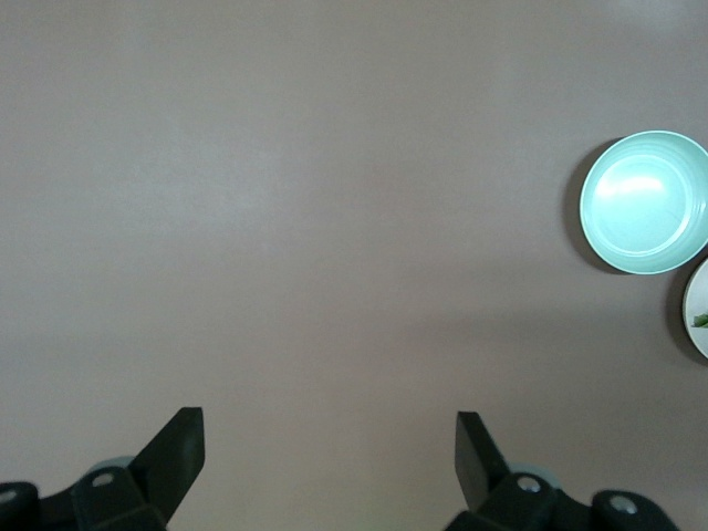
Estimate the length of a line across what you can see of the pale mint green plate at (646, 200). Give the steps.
Real span ≈ 19.9 cm
Edges: (643, 132), (643, 274)
Span in pixels = 274 − 132 = 142 px
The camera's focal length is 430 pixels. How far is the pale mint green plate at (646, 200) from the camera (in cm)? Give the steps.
Distance from the camera = focal length × real span / span in pixels = 430 × 19.9 / 142 = 60.3 cm
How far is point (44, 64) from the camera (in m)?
0.595
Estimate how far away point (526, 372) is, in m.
0.645
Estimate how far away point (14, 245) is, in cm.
62.4
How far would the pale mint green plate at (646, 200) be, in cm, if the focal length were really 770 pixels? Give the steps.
Distance from the camera = focal length × real span / span in pixels = 770 × 19.9 / 142 = 107.9 cm
